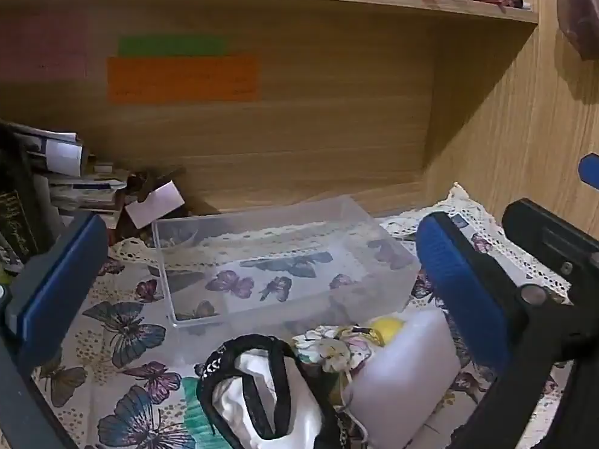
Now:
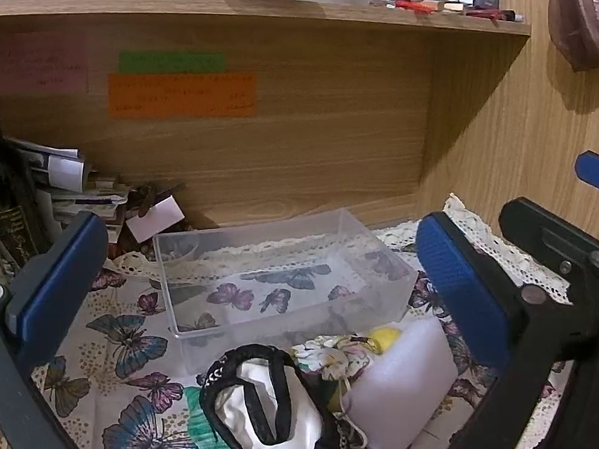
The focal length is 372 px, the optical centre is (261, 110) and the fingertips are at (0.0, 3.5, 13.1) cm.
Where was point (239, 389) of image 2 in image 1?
[238, 380]
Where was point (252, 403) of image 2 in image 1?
[250, 396]
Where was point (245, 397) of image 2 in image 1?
[243, 389]
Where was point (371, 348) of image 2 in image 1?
[373, 339]
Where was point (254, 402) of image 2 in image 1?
[253, 394]
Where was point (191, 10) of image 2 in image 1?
out of view
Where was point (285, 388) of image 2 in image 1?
[284, 380]
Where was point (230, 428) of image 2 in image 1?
[227, 421]
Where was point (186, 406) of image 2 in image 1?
[183, 397]
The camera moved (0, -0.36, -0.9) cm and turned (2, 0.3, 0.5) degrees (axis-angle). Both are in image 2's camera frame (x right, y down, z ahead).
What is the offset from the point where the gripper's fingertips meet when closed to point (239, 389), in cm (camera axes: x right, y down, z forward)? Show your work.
In image 1: (238, 380)
Lens distortion: too large to triangulate
Depth: about 20.4 cm
Right of the camera: about -1.5 cm
Down from the camera: about 19.3 cm
From the fingertips = (right, down, depth) - fingertips = (-1.5, 19.3, 20.4) - (0.0, 3.5, 13.1) = (-1.5, 15.8, 7.3) cm
Is that point where the fingertips would close? no
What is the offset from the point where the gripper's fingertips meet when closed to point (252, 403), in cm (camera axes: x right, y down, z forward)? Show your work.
In image 1: (250, 396)
Lens distortion: too large to triangulate
Depth: about 19.1 cm
Right of the camera: about -0.7 cm
Down from the camera: about 19.6 cm
From the fingertips = (right, down, depth) - fingertips = (-0.7, 19.6, 19.1) - (0.0, 3.5, 13.1) = (-0.7, 16.1, 6.0) cm
Is that point where the fingertips would close? no
